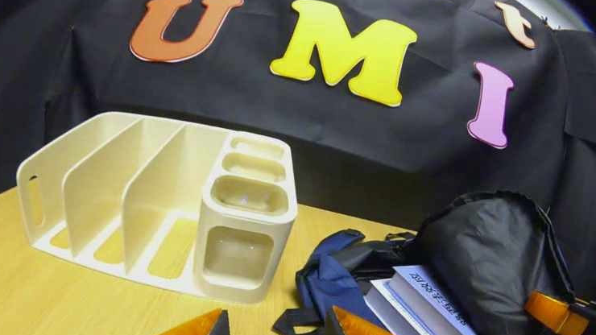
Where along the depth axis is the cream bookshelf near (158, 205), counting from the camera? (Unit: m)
0.336 meters
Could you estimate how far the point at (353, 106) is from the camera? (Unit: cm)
61.5 centimeters
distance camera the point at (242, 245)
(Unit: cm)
24.1 centimeters
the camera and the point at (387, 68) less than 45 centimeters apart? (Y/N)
N
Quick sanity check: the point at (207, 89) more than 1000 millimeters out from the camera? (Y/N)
N
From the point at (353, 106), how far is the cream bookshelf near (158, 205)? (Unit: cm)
50.4 centimeters
